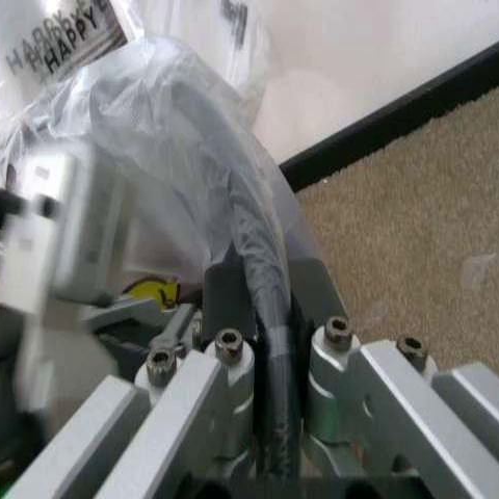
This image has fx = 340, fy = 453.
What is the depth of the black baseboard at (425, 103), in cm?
42.2
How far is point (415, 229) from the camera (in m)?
0.409
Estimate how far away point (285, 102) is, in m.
0.429
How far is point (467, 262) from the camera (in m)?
0.369
